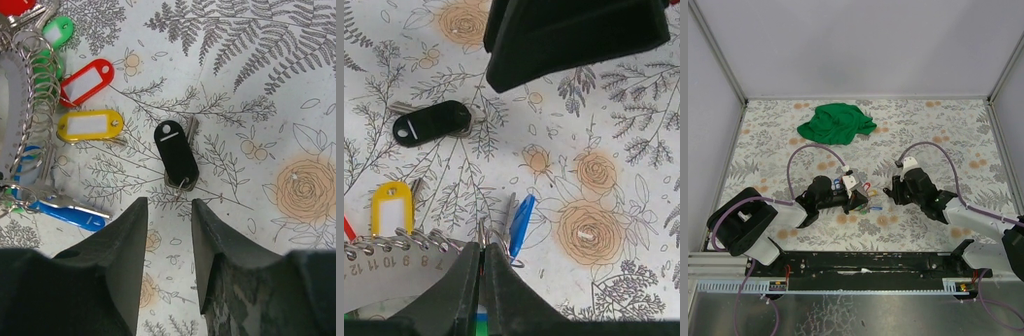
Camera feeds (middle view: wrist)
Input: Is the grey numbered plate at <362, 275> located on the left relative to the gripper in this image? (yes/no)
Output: Yes.
